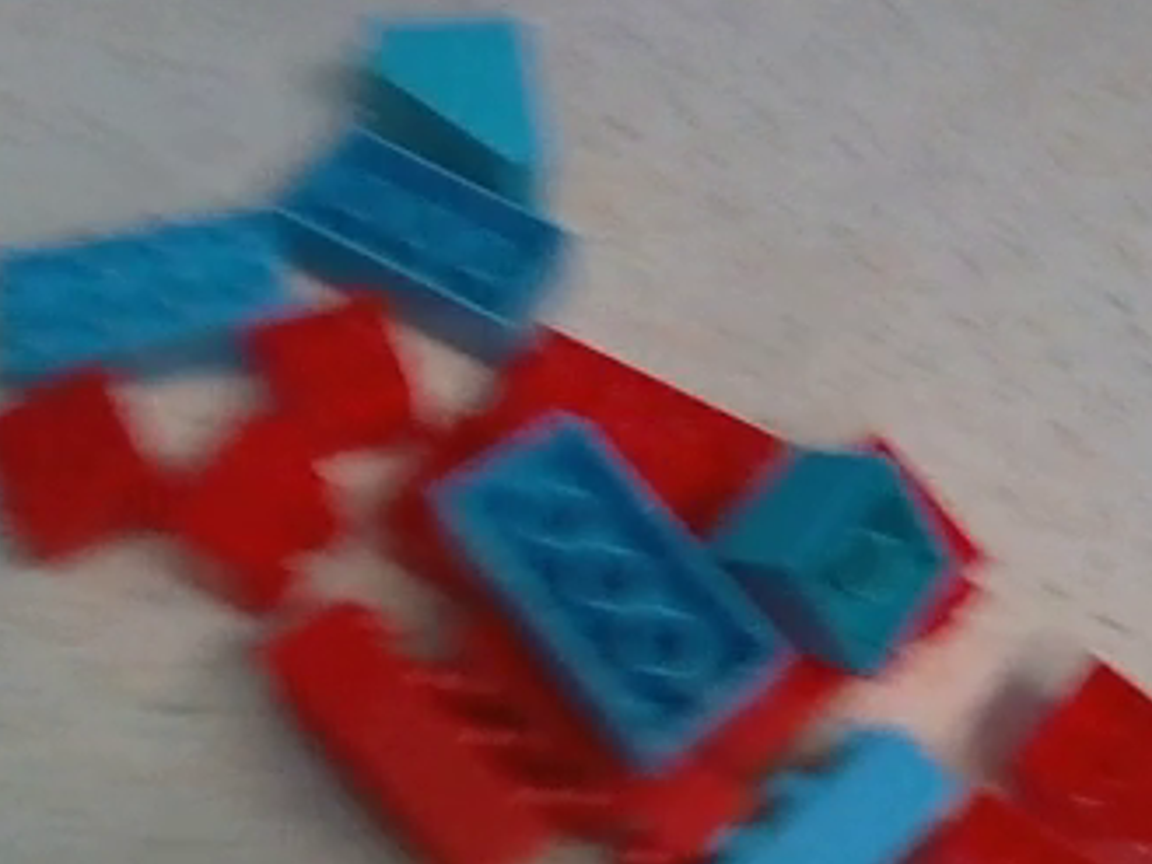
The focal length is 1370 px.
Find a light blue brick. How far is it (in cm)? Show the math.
Pixel: (162, 295)
Endpoints: (122, 232), (142, 370)
Size in pixels = sqrt((142 - 122)^2 + (370 - 232)^2) = 139 px
True size: about 3.3 cm
Depth = focal length * true size / size in pixels = 1370 * 3.3 / 139 = 32.5 cm
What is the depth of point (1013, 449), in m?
0.343
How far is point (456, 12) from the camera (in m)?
0.380
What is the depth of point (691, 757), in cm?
25.9
